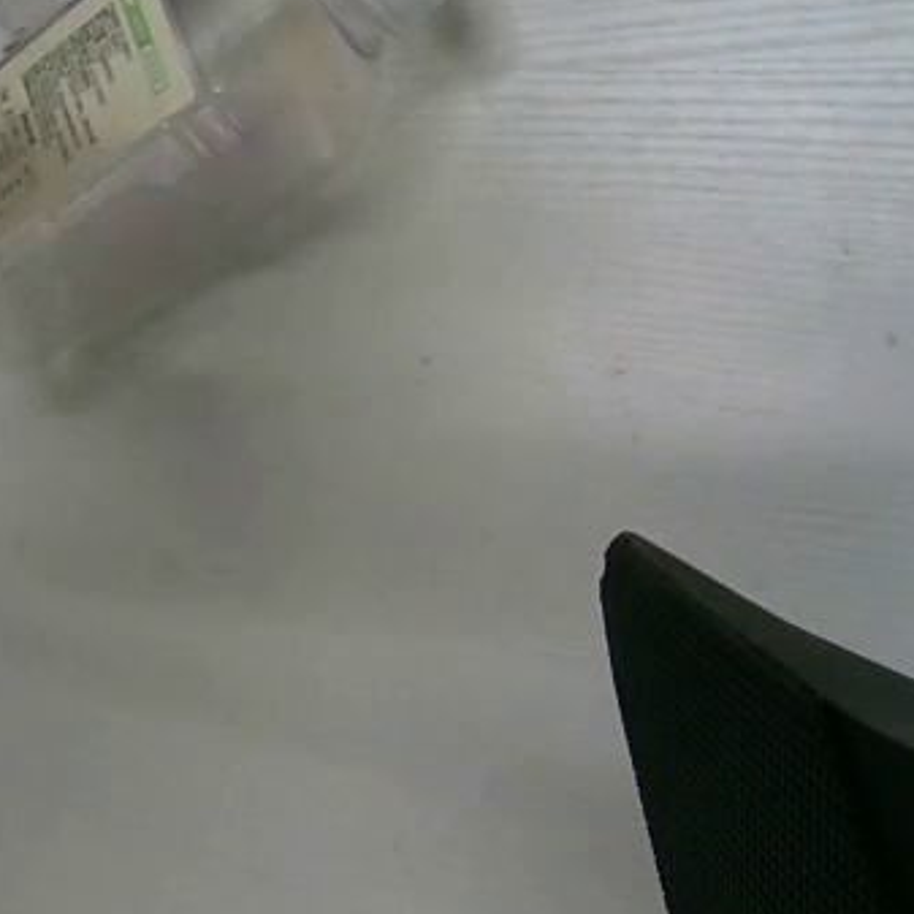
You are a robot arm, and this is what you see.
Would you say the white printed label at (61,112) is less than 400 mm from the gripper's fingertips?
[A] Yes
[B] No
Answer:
A
